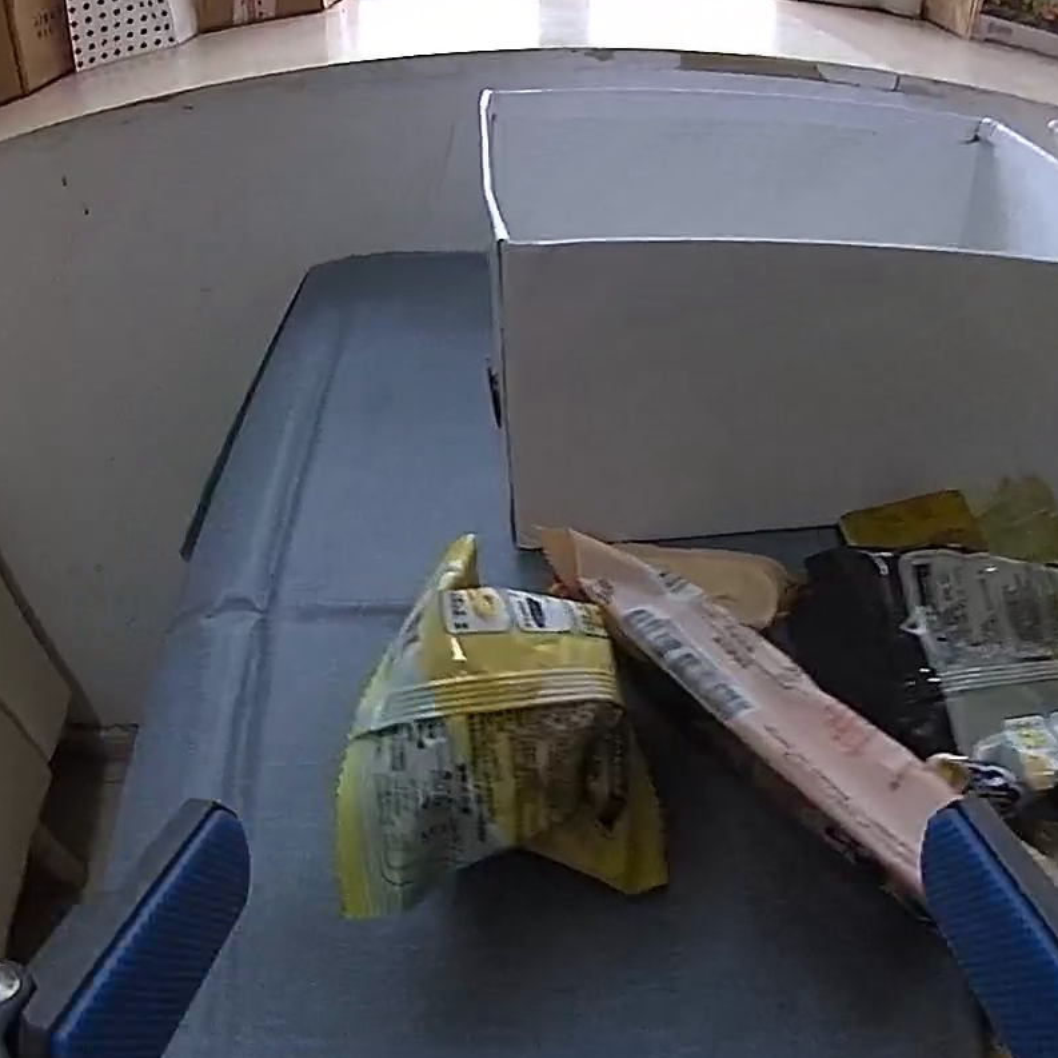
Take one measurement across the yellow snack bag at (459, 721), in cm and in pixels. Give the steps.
True size ≈ 6.7 cm
Edges: (349, 732), (623, 707)
Apparent size = √((623 - 349)² + (732 - 707)²) = 275 px
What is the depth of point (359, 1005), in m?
0.187
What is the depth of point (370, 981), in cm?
19.2
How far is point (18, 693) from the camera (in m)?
0.673
